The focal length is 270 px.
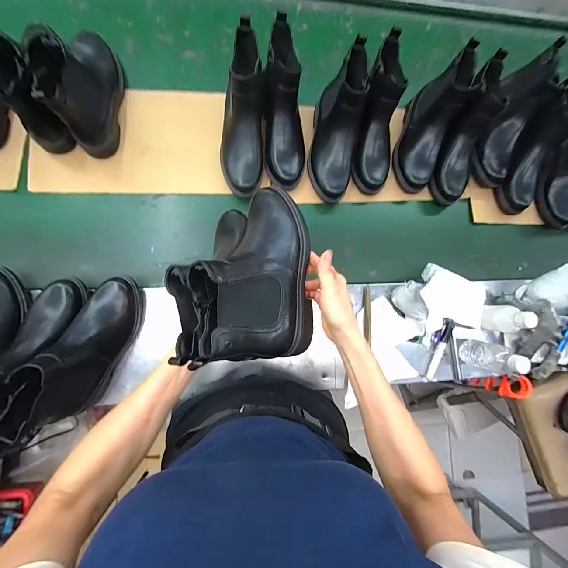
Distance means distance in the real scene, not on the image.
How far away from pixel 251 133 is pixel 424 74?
0.56m

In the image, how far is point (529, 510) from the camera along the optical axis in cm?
150.6

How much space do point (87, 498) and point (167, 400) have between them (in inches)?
4.68

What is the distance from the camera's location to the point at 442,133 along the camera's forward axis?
2.059 ft

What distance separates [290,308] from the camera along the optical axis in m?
0.38

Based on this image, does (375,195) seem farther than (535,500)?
No

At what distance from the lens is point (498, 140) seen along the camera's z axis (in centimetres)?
67.7

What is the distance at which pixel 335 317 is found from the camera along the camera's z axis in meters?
0.34

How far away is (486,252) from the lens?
2.344 feet

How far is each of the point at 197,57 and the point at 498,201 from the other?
866mm

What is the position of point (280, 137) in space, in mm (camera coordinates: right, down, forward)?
(-8, -322, 591)

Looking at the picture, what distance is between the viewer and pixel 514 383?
679mm

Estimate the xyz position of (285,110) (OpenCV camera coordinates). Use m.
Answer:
(0.004, -0.362, 0.562)

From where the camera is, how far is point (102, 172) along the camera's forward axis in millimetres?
611

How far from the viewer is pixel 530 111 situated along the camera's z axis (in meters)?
0.63

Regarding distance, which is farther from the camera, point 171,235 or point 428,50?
point 428,50

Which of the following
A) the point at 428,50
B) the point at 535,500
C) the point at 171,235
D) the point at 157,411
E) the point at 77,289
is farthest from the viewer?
the point at 535,500

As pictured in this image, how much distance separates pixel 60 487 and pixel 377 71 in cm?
83.1

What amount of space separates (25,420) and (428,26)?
1.28 metres

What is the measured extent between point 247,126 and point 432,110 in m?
0.42

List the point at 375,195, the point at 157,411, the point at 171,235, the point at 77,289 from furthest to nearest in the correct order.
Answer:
1. the point at 375,195
2. the point at 171,235
3. the point at 77,289
4. the point at 157,411

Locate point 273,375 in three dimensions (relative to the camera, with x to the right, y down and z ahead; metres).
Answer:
(-0.022, 0.200, 0.585)

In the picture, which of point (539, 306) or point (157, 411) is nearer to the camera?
point (157, 411)
